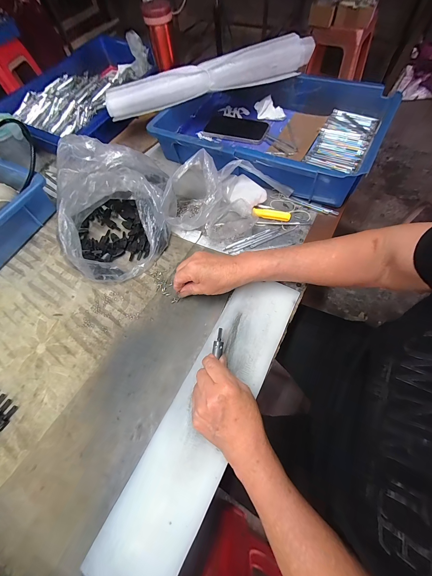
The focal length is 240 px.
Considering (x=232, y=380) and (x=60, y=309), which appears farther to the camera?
(x=60, y=309)

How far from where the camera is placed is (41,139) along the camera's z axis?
0.519 metres

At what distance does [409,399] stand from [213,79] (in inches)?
23.98

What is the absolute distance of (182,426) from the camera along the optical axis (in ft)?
0.998

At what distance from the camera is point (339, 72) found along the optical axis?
1.305 meters

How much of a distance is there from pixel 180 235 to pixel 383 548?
1.463ft

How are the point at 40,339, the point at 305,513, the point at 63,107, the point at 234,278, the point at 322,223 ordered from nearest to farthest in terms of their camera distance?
1. the point at 305,513
2. the point at 234,278
3. the point at 40,339
4. the point at 322,223
5. the point at 63,107

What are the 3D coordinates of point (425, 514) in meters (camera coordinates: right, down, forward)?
(0.139, 0.150, 0.163)

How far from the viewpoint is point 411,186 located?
46.81 inches

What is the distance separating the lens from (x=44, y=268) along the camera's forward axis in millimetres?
449

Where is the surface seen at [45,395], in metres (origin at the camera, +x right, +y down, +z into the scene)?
(-0.241, 0.152, 0.346)

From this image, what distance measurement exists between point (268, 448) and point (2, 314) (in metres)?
0.461

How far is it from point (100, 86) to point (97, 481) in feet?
2.485

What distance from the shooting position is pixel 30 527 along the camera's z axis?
0.278 m

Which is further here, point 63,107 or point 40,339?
point 63,107

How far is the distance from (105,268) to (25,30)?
80.10 inches

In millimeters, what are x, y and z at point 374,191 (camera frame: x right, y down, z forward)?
(799, -486, 1228)

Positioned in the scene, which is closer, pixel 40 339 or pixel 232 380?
pixel 232 380

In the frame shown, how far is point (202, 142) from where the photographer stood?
457mm

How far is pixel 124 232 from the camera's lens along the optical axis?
461mm

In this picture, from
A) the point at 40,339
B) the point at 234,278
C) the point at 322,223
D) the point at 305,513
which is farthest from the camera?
the point at 322,223

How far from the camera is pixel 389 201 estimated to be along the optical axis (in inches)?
46.01

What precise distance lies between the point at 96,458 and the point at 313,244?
392 mm
